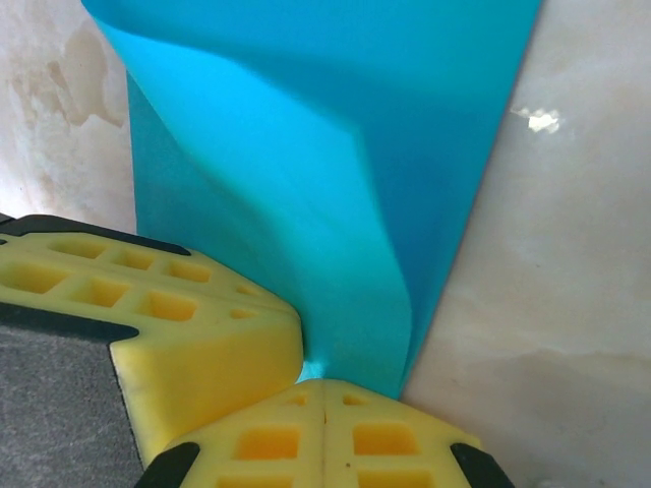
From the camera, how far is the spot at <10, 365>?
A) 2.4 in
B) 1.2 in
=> A
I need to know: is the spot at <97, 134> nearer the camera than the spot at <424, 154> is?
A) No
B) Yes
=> A
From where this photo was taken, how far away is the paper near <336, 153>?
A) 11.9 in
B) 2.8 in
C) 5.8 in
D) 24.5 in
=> B
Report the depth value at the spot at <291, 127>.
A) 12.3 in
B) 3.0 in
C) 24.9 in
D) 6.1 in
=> B
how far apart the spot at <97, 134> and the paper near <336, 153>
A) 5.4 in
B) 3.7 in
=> B
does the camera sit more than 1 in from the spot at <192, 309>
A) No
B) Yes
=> B
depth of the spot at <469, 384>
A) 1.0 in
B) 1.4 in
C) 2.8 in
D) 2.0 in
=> C
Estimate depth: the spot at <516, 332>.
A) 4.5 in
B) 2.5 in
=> B
